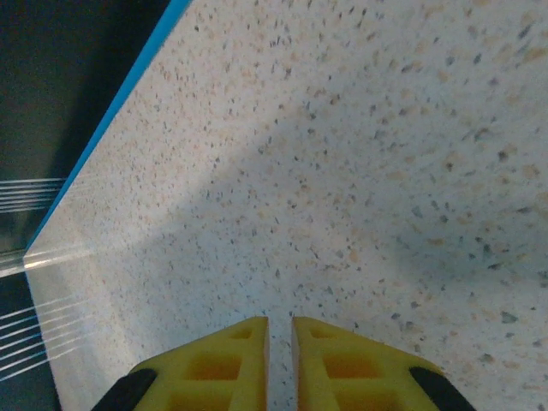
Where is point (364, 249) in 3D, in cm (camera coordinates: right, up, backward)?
(3.1, -1.4, -11.5)

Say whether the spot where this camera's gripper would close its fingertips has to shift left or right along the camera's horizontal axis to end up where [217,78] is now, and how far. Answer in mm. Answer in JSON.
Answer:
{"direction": "left", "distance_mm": 28}

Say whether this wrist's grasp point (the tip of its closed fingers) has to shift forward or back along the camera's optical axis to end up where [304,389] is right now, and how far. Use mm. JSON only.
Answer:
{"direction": "back", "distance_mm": 31}

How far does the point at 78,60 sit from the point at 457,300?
0.246m

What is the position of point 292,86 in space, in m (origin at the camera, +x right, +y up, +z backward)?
(0.006, 0.046, -0.125)

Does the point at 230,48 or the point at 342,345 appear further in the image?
the point at 230,48

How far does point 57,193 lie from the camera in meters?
0.418

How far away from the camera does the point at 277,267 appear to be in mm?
147

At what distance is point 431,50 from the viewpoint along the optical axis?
9.0cm

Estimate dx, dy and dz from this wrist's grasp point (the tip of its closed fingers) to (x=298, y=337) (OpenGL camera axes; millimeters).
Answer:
(4, 5, 17)

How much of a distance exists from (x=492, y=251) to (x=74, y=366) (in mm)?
568

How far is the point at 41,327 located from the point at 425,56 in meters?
0.772

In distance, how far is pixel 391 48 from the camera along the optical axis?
0.098 meters

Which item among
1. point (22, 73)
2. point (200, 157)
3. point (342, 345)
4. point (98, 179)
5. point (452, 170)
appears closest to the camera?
point (342, 345)

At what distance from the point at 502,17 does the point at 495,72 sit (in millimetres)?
12

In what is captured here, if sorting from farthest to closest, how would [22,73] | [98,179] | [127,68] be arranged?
[98,179] > [127,68] > [22,73]

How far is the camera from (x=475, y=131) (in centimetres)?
8.6

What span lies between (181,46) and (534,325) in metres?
0.180

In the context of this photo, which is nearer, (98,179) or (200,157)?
(200,157)

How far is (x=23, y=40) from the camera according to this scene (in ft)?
0.609

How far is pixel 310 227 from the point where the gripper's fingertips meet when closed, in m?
0.048

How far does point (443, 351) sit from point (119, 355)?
1.042 feet

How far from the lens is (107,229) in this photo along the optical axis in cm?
28.6

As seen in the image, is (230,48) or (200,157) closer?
(230,48)

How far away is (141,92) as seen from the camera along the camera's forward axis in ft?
0.672

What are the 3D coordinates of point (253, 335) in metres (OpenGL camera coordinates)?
(-0.005, -0.029, -0.077)

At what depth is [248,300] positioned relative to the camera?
0.165 m
